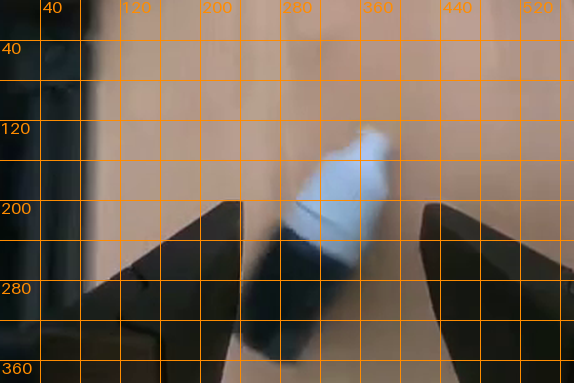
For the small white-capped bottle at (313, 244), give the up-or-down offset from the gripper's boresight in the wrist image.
down by 2 mm
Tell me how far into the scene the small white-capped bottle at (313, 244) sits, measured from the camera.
106 mm
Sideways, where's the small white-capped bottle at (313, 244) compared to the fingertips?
left by 6 mm
